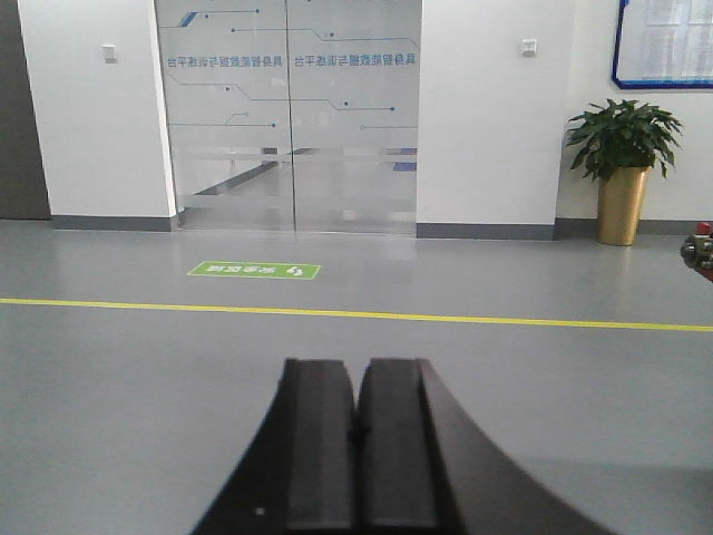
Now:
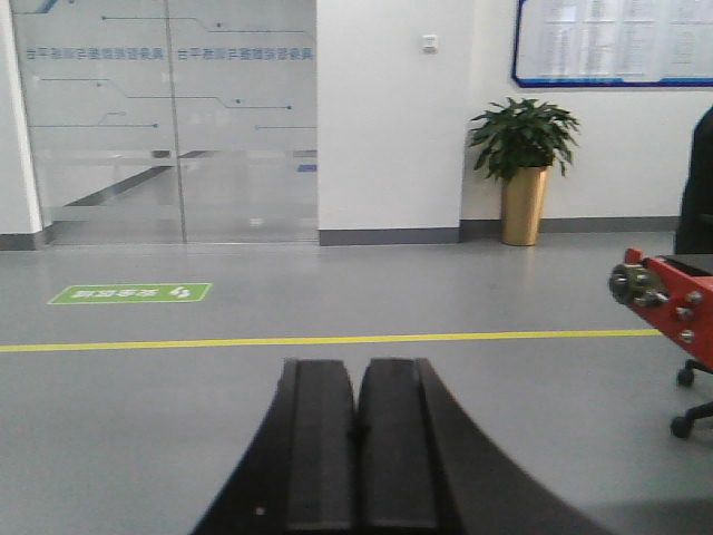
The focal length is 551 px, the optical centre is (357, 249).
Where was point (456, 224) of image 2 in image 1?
[551, 222]
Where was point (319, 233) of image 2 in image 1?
[416, 226]
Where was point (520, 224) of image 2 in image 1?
[618, 224]
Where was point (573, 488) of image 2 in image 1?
[645, 452]
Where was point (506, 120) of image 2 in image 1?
[605, 121]
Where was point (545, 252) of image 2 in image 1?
[643, 252]
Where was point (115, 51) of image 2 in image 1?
[241, 59]
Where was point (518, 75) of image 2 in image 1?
[619, 77]
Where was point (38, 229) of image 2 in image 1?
[173, 213]
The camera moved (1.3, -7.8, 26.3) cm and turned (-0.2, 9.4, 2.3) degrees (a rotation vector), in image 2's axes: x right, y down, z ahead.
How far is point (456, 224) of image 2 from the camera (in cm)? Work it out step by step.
In image 1: (551, 222)
Lens distortion: small
Corrected for the turn = (551, 222) rotated by (0.2, -9.4, -2.3) degrees = (453, 216)
Disparity in y = 216 − 224 = -8 px, too small to triangulate
Depth by eye ≈ 368.8 cm
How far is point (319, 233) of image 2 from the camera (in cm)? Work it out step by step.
In image 1: (416, 226)
Lens distortion: small
Corrected for the turn = (416, 226) rotated by (0.2, -9.4, -2.3) degrees = (324, 224)
Disparity in y = 224 − 233 = -9 px, too small to triangulate
Depth by eye ≈ 365.2 cm
